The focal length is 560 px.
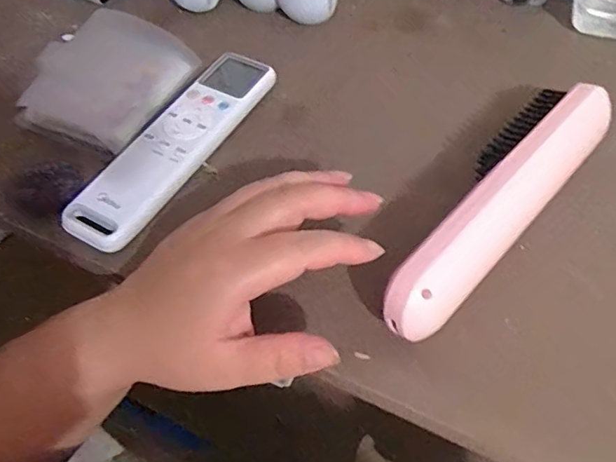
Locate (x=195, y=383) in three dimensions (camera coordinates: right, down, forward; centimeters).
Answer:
(-5.2, 7.0, 25.6)

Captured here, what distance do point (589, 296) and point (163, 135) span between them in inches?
10.48

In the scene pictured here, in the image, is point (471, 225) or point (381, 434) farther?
point (381, 434)

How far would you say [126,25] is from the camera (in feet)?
1.322

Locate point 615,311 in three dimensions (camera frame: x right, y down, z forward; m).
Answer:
(0.158, 0.041, 0.285)

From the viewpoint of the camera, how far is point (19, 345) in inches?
12.30

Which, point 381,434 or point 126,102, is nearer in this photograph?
point 126,102

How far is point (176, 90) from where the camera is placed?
1.267 ft

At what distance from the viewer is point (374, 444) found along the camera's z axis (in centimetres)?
59.7

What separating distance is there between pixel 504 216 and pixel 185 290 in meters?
0.164

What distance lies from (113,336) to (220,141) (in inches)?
6.06

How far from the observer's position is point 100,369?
272 millimetres

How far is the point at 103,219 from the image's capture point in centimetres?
33.1

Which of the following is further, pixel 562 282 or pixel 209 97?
pixel 209 97

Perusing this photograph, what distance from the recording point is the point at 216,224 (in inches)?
10.55

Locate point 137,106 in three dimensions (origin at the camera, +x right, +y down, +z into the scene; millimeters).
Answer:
(-115, -84, 375)

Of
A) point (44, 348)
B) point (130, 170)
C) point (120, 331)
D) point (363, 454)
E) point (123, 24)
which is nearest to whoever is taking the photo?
point (120, 331)

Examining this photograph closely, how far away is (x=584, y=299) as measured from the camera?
289mm

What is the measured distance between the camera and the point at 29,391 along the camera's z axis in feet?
0.991

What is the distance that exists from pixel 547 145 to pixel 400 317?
12.8 centimetres

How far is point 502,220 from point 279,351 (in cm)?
13.4

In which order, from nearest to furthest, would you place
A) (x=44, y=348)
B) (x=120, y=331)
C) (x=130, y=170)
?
(x=120, y=331) < (x=44, y=348) < (x=130, y=170)

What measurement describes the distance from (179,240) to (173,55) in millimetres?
180
